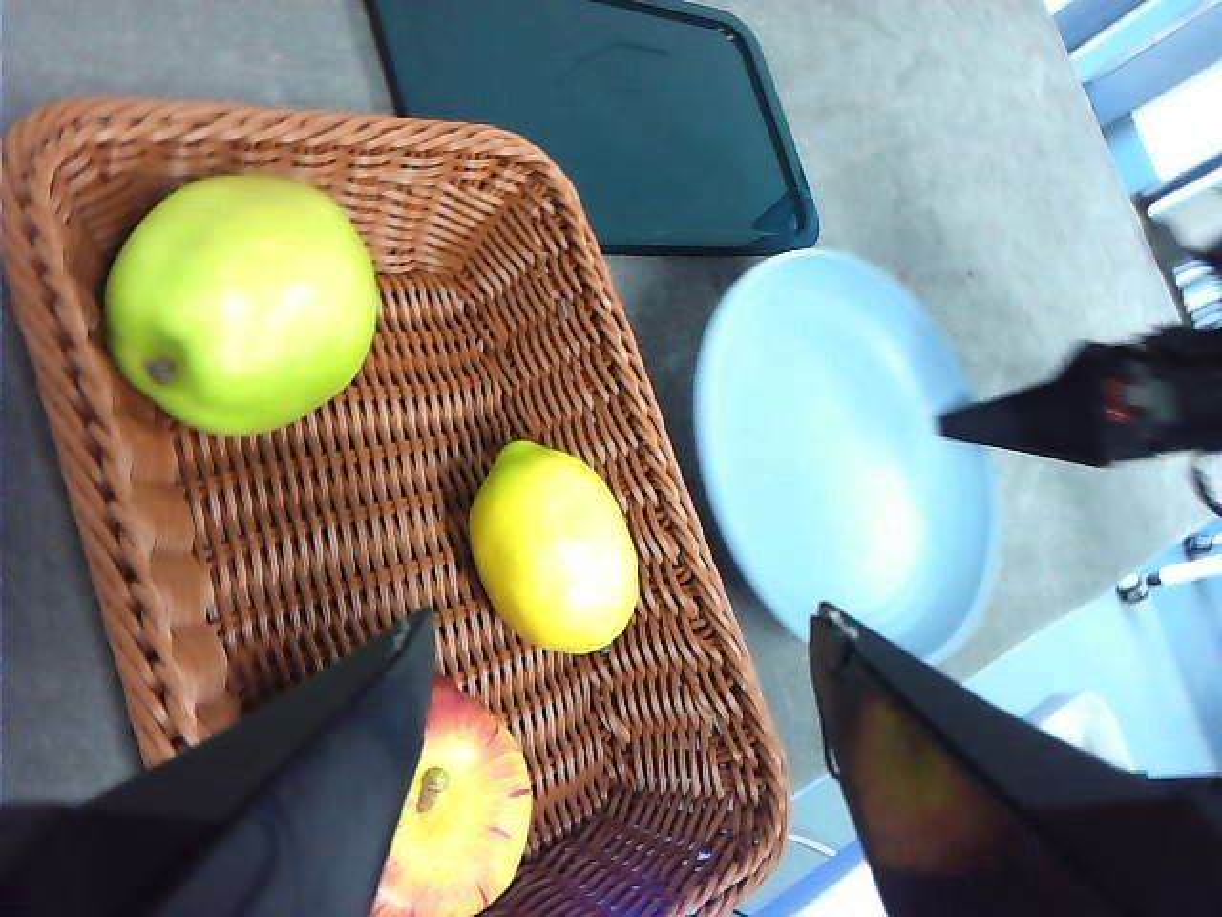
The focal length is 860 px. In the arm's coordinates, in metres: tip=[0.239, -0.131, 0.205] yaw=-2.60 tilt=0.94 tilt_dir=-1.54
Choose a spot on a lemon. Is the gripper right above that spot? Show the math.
Lemon: pixel (552, 545)
Going straight down, the gripper lands at: (294, 751)
Error right in the image ≈ 0.061 m
Error up in the image ≈ 0.065 m
Image right, in the arm's axes = (cos(yaw), sin(yaw)) = (cos(-2.60), sin(-2.60)) = (-0.857, -0.516)
Image up, in the arm's axes = (-sin(yaw), cos(yaw)) = (0.516, -0.857)
Move = error right × image right + error up × image up = 0.061 × (-0.857, -0.516) + 0.065 × (0.516, -0.857) = (-0.019, -0.087) m
Goal = tip + move = (0.239, -0.131) + (-0.019, -0.087) = (0.220, -0.218) m
Distance to move = √((-0.019)² + (-0.087)²) = 0.089 m
Lined up (within 0.02 m)? 0.089 ≥ 0.02, so no
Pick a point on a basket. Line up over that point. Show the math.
Basket: pixel (669, 631)
Going straight down, the gripper lands at: (294, 751)
Error right in the image ≈ 0.124 m
Error up in the image ≈ 0.047 m
Image right, in the arm's axes = (cos(yaw), sin(yaw)) = (cos(-2.60), sin(-2.60)) = (-0.857, -0.516)
Image up, in the arm's axes = (-sin(yaw), cos(yaw)) = (0.516, -0.857)
Move = error right × image right + error up × image up = 0.124 × (-0.857, -0.516) + 0.047 × (0.516, -0.857) = (-0.082, -0.104) m
Goal = tip + move = (0.239, -0.131) + (-0.082, -0.104) = (0.157, -0.235) m
Distance to move = √((-0.082)² + (-0.104)²) = 0.132 m
Lined up before the move (within 0.02 m)? 0.132 ≥ 0.02, so no
